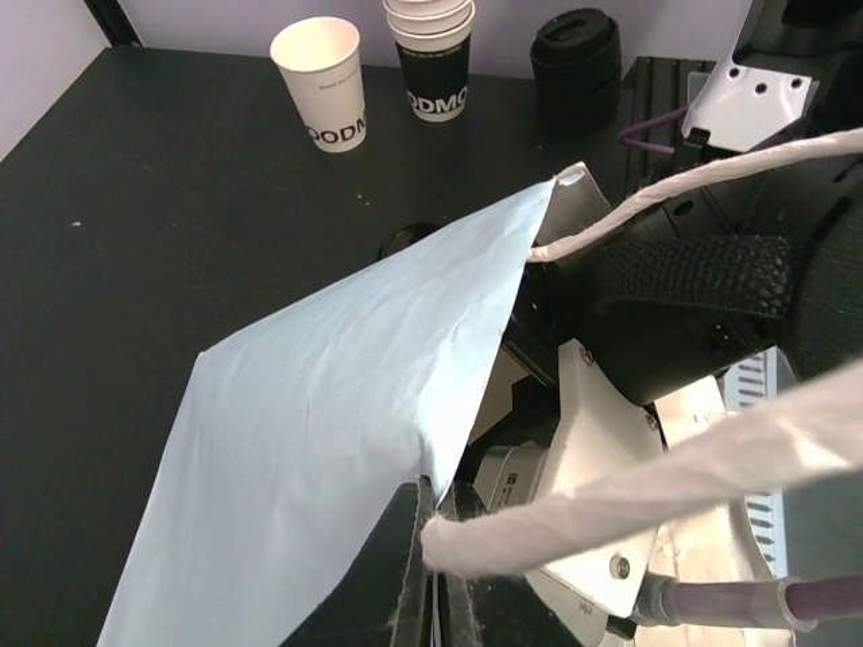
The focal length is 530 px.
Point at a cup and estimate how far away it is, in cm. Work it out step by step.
Position in the image: (316, 50)
Edges: (294, 100), (359, 68)
Apparent size = sqrt((359 - 294)^2 + (100 - 68)^2) = 72 px
Physical size ≈ 7.2 cm
Depth = focal length * physical size / apparent size = 530 * 7.2 / 72 = 53.0 cm
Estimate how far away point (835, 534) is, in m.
0.36
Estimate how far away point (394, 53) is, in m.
0.68
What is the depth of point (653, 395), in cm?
16.4
